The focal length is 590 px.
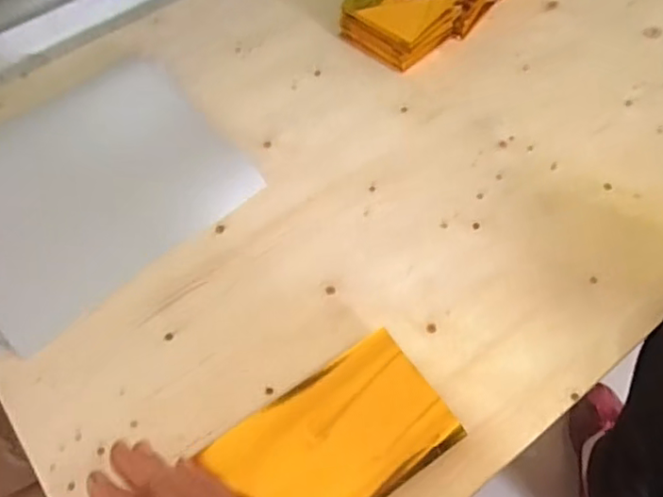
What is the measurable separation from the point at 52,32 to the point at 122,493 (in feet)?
1.89

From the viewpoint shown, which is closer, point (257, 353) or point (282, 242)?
point (257, 353)

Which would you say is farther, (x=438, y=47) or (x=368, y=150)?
(x=438, y=47)

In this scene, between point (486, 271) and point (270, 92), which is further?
point (270, 92)

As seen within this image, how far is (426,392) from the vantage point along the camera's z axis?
0.42 meters

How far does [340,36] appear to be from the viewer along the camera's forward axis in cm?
67.6

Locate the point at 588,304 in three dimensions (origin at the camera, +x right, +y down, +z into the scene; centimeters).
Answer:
(21.1, 4.6, 46.2)

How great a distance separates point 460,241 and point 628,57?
0.30 meters

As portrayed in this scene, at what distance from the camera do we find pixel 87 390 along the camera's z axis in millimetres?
487

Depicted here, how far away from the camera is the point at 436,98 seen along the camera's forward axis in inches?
23.92

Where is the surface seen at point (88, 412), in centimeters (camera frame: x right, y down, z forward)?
(-18.7, 12.9, 47.7)

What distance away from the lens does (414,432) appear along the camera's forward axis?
41.5cm

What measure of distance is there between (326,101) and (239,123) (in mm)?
93

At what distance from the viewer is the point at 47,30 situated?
0.74m

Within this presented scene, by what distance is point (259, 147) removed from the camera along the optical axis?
1.988 ft

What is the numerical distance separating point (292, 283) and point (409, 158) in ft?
0.56

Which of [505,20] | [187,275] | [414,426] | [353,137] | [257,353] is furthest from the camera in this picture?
[505,20]

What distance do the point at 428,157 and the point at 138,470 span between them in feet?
1.20

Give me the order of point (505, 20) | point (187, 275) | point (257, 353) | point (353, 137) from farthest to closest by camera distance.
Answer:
point (505, 20), point (353, 137), point (187, 275), point (257, 353)

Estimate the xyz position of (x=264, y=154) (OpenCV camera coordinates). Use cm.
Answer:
(-6.3, -9.2, 59.9)

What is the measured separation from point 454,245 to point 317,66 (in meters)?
0.27

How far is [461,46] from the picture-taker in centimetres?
64.6

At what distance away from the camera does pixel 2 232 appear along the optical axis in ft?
1.85
